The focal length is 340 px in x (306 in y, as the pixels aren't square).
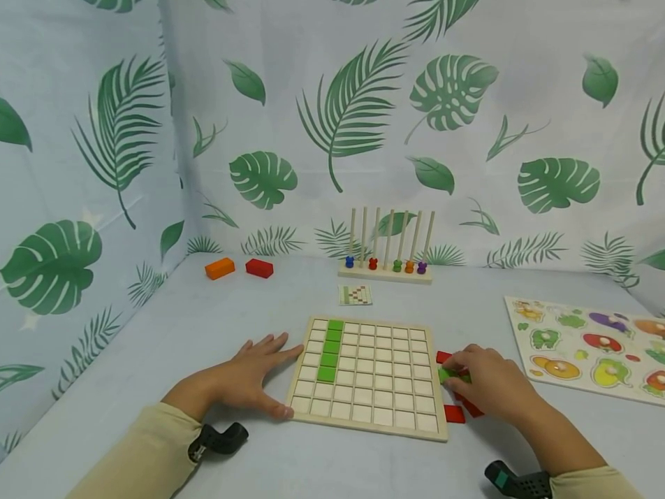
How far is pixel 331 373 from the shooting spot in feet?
1.74

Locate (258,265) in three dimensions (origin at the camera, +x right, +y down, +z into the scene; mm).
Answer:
(-169, 41, 767)

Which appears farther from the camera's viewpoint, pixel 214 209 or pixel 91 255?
pixel 214 209

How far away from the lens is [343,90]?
0.61 meters

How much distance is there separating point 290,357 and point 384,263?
1.119ft

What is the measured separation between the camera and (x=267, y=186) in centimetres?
72.4

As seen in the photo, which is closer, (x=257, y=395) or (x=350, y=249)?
(x=257, y=395)

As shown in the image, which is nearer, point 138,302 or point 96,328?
point 96,328

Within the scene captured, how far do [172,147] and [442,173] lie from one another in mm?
519

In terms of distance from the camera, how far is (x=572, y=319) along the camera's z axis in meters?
0.65

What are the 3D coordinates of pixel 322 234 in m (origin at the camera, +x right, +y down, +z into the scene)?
(-0.025, -0.041, 0.803)

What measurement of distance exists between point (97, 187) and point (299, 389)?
43.7cm

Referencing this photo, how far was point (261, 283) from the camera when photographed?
0.75 meters

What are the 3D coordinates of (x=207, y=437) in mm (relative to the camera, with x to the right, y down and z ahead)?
(-151, 252, 402)

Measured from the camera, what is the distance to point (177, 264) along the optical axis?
80.8cm

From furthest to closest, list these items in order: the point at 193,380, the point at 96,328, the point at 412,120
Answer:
the point at 412,120 → the point at 96,328 → the point at 193,380

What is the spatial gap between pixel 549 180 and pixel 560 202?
0.06 meters

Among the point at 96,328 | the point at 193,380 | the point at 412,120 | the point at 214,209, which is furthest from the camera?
the point at 214,209

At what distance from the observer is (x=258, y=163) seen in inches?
27.19

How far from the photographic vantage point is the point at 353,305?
0.68 metres

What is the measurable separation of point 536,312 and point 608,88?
43.7 centimetres

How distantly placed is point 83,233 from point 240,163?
0.33 m

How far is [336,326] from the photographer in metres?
0.62
